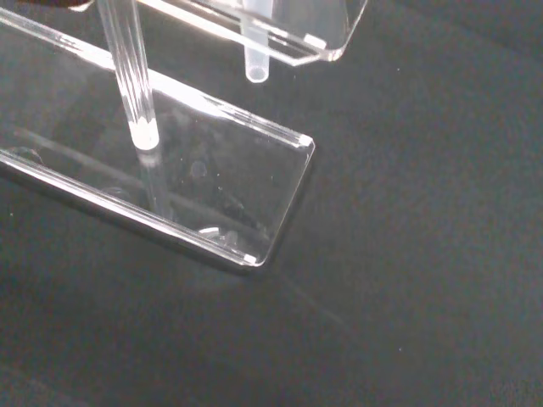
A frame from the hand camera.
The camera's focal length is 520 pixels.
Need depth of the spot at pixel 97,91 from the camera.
34.1 centimetres

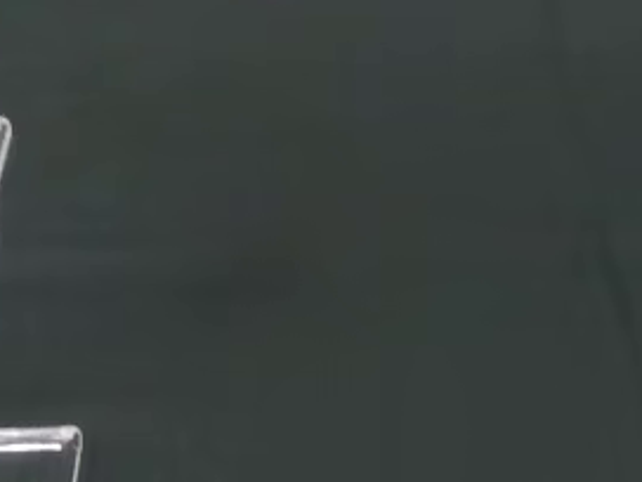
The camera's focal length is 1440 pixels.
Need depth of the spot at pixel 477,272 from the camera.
76.0 centimetres

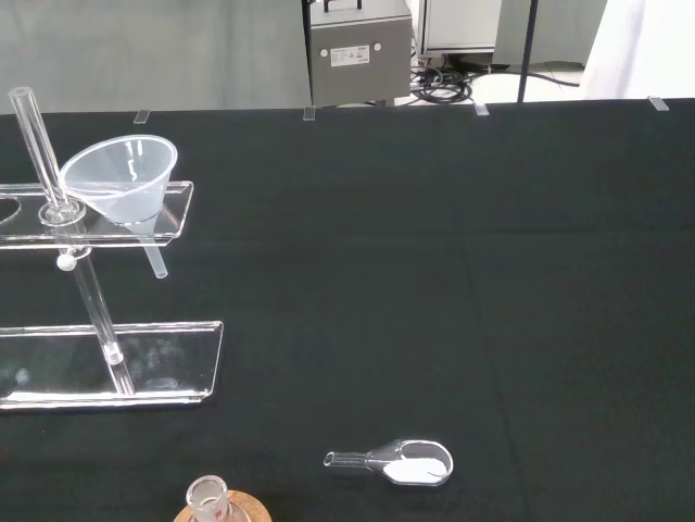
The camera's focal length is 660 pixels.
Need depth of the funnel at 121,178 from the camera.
52.7 centimetres

